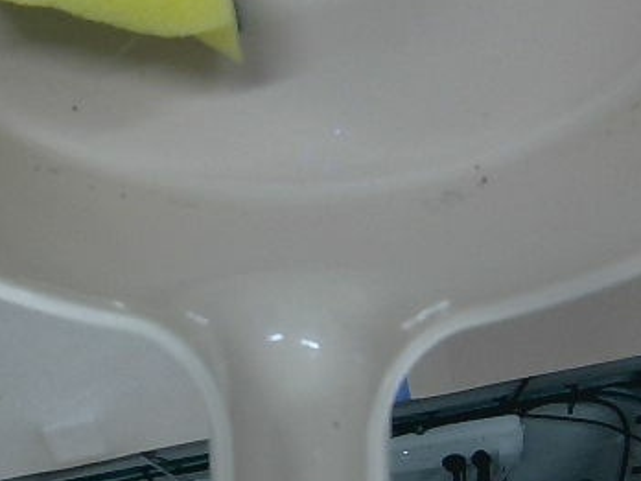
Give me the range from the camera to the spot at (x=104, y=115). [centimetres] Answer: 19.3 cm
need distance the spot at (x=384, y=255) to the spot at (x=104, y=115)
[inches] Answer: 2.8 in
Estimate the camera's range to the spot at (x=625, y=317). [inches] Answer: 16.8 in
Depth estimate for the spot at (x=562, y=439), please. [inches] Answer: 56.7 in
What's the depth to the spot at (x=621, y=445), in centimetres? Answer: 146.3 cm
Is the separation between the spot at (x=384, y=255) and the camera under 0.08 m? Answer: no
